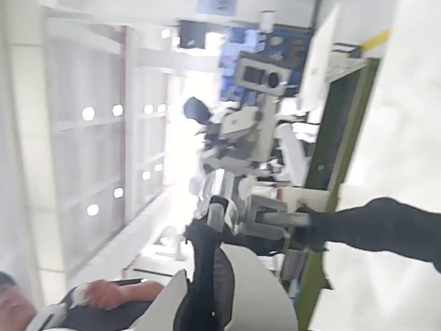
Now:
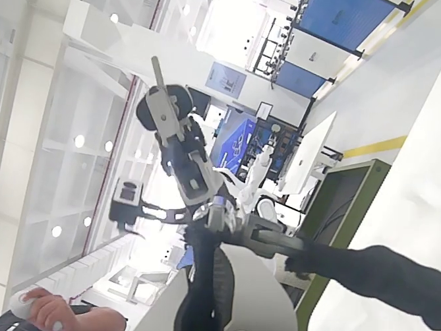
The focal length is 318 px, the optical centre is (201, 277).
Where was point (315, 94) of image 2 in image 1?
out of view
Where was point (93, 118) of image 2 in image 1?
[95, 85]
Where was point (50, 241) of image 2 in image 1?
[90, 221]
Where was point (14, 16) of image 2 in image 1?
out of view
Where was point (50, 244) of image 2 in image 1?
[91, 224]
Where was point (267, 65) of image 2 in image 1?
out of view
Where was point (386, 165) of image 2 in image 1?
[385, 62]
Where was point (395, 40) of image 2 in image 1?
out of view
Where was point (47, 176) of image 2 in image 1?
[68, 158]
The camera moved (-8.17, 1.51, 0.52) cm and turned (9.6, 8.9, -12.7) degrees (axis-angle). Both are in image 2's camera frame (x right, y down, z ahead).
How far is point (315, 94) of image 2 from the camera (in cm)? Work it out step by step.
In image 1: out of view, so can't triangulate
Estimated depth ≈ 534.8 cm
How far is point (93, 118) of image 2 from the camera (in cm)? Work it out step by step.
In image 1: (95, 85)
Lens distortion: too large to triangulate
Estimated depth ≈ 546.8 cm
